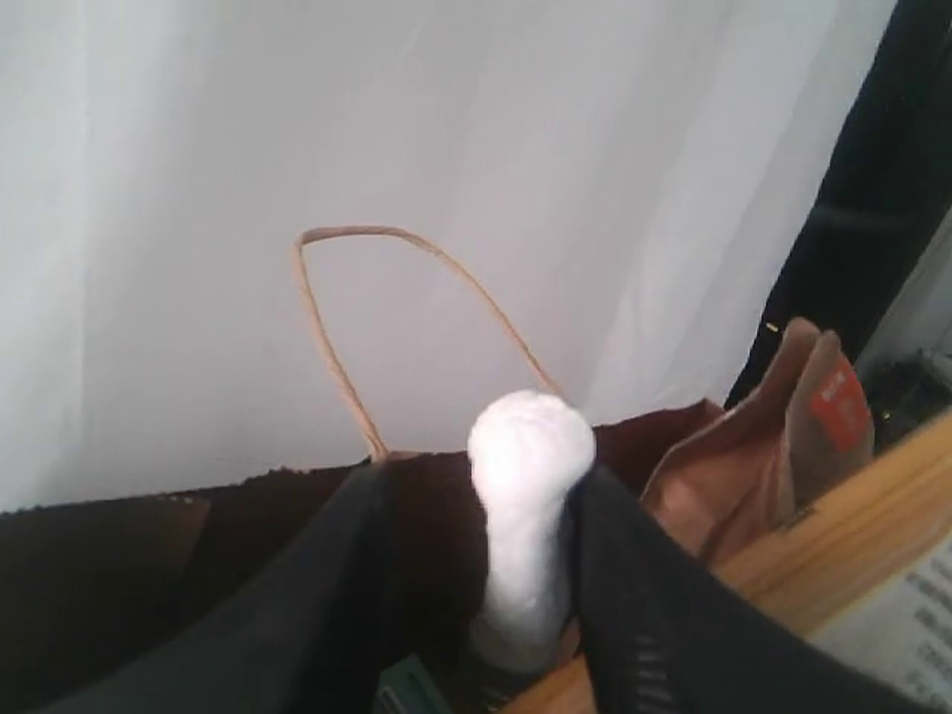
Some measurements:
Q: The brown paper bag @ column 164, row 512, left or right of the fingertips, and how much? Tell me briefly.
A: Close to 6.1 cm to the left.
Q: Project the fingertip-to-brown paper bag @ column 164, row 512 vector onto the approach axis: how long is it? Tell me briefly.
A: Close to 1.9 cm.
